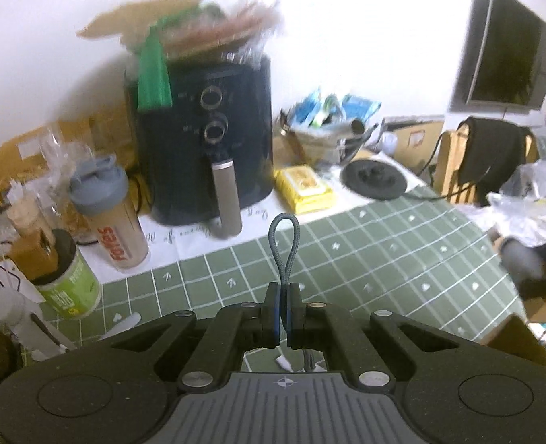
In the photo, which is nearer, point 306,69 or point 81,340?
point 81,340

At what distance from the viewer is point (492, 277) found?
17.82 inches

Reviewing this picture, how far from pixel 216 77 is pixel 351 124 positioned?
0.241 meters

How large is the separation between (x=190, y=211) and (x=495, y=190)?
2.618 feet

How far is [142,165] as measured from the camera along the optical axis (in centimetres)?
46.9

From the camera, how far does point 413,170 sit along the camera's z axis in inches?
45.66

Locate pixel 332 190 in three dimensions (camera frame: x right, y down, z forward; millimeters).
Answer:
(116, -62, 579)

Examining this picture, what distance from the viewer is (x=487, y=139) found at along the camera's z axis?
607 millimetres

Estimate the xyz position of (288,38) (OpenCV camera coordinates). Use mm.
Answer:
(38, -507, 713)

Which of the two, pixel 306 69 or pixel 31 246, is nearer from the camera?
pixel 31 246

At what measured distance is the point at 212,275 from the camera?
1.541ft

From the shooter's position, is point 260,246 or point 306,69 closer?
point 260,246

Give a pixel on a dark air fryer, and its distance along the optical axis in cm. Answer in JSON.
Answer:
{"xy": [207, 139], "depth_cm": 42.2}

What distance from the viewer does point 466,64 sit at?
93.8 cm

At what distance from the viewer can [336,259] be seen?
1.626 feet

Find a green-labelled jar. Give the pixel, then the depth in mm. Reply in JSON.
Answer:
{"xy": [66, 275], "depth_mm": 341}

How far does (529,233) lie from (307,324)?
2.626ft

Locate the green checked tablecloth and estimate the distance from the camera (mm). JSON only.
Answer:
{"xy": [388, 259], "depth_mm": 491}

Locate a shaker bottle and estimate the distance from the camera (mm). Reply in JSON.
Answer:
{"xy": [110, 215], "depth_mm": 376}

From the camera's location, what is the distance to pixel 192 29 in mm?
294

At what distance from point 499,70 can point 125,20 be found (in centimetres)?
139.6
